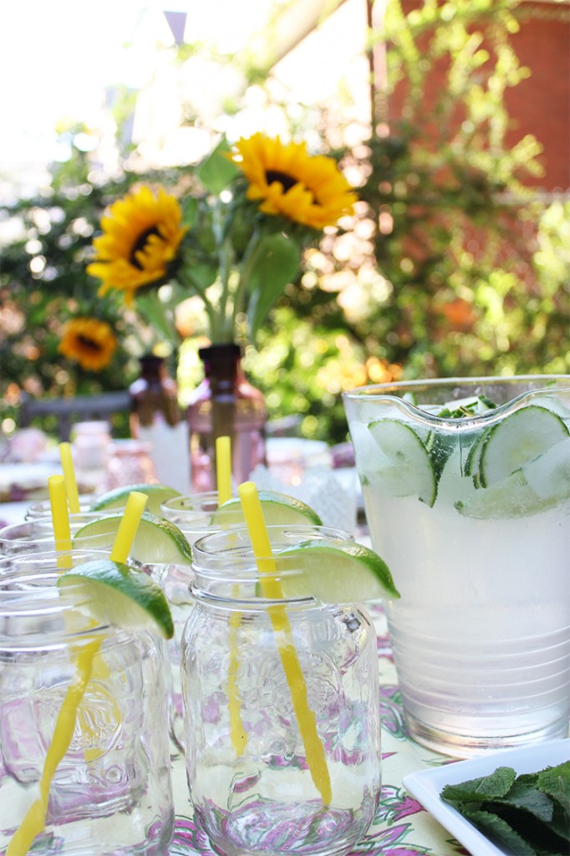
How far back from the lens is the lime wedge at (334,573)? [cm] 58.7 centimetres.
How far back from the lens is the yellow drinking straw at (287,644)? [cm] 60.4 centimetres.
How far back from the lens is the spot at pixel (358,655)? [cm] 61.7 centimetres.
